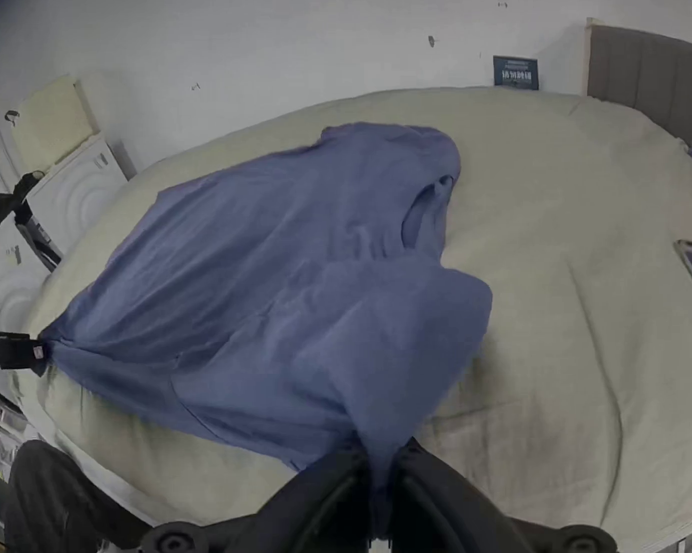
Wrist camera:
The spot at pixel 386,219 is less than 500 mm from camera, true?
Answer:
Yep.
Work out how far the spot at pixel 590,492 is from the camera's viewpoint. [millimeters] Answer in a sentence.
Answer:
Along the camera's viewing axis, the spot at pixel 590,492 is 83 mm out.
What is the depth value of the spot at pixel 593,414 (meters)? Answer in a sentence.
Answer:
The spot at pixel 593,414 has a depth from the camera of 0.112 m.
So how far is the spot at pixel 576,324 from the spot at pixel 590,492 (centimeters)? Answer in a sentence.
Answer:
The distance of the spot at pixel 576,324 from the spot at pixel 590,492 is about 11.8 cm.
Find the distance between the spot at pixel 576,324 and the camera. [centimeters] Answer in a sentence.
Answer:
Relative to the camera, the spot at pixel 576,324 sits at a depth of 15.5 cm.
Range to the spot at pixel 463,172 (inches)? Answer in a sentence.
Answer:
The spot at pixel 463,172 lies at roughly 12.7 in from the camera.
